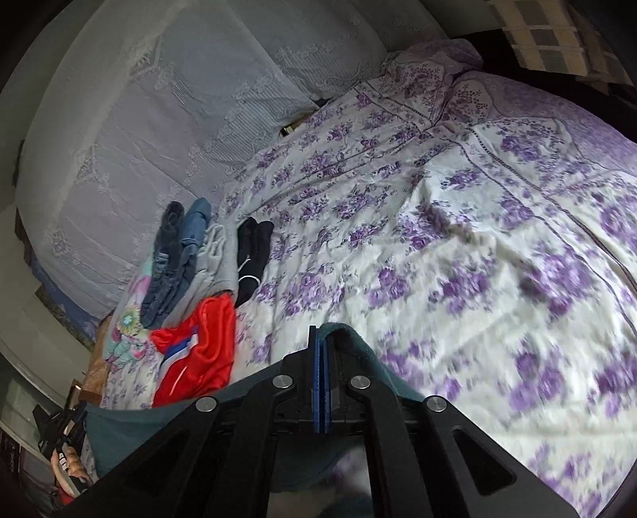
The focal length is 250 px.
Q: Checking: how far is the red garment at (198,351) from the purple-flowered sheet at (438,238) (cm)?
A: 30.5 centimetres
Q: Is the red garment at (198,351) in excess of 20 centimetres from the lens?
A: yes
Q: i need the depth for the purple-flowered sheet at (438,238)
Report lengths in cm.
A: 22.2 centimetres
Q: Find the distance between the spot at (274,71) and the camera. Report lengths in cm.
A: 42.6 centimetres
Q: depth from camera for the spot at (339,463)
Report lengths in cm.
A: 13.7 centimetres
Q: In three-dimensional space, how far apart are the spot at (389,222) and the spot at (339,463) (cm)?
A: 25.3 centimetres
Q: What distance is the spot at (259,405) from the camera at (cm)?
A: 6.4 centimetres
